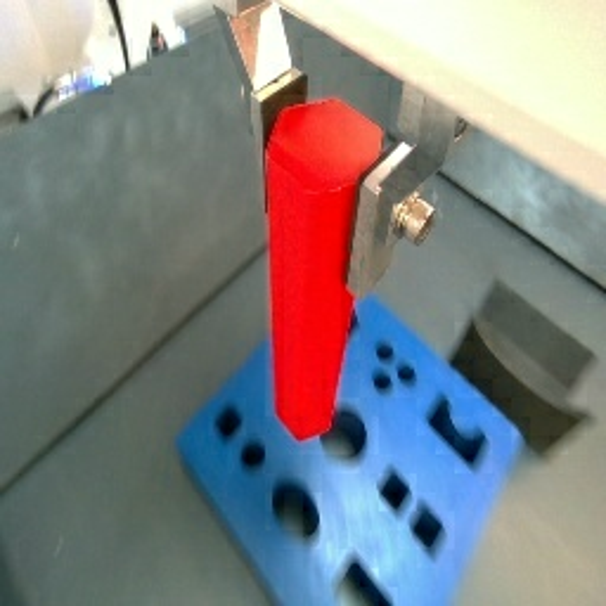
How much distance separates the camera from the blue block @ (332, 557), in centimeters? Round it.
29cm
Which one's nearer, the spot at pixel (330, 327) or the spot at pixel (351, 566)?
the spot at pixel (330, 327)
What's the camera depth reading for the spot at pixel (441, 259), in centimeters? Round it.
51cm
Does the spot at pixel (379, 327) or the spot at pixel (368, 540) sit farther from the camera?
the spot at pixel (379, 327)
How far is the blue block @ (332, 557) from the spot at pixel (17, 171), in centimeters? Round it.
33cm
